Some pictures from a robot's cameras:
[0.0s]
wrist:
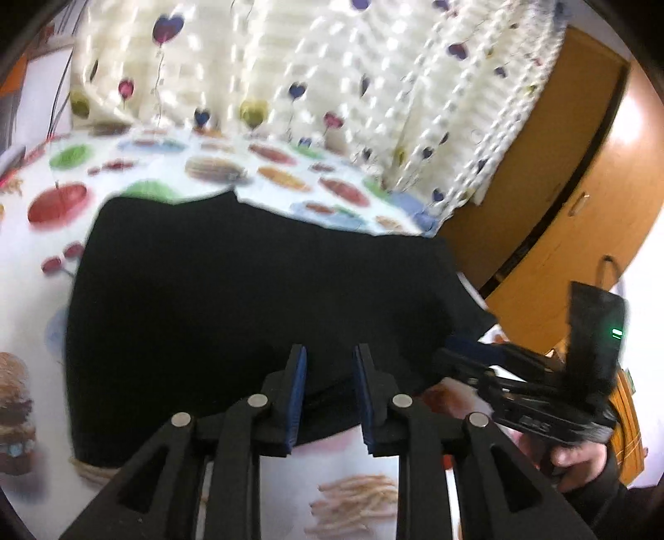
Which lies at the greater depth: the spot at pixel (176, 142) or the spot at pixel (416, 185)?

It's the spot at pixel (416, 185).

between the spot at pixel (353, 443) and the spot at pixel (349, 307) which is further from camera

It would be the spot at pixel (349, 307).

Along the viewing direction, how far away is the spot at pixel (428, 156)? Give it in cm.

About 69.8 cm.

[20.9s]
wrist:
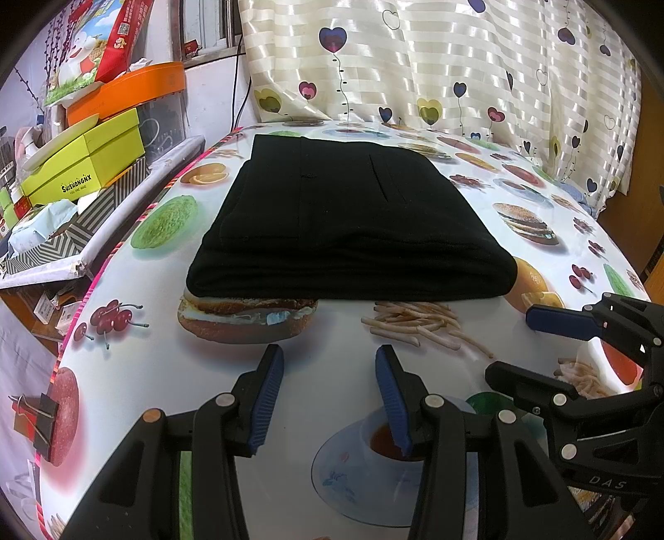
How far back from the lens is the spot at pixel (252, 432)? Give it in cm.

6.7 cm, roughly.

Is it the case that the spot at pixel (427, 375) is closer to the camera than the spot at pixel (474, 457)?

no

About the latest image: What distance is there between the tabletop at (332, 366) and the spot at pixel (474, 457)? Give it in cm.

I'd say 8.8 cm.

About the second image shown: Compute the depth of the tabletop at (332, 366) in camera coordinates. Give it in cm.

Maybe 12.5 cm.

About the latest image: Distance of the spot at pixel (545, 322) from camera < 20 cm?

yes

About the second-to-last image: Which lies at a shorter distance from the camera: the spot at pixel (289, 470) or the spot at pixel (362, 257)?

The spot at pixel (289, 470) is nearer.

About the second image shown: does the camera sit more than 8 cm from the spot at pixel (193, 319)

yes

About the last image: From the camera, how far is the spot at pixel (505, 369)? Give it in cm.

Depth: 10.1 cm.

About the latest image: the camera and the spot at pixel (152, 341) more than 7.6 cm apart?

yes

